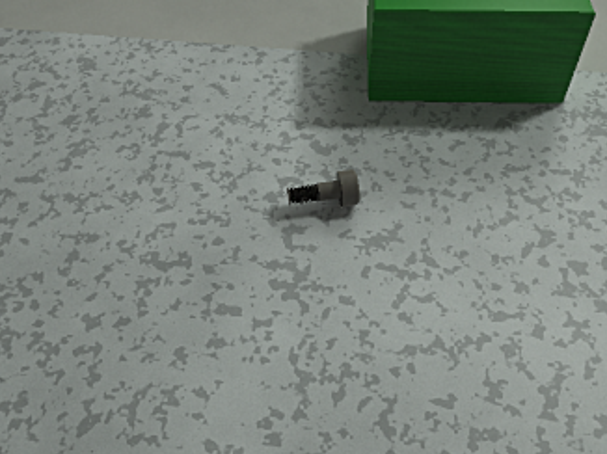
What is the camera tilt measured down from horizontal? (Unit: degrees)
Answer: 52°
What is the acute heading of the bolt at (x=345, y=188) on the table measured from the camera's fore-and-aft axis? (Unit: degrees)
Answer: 83°
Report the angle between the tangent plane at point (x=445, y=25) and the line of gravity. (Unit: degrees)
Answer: 0°
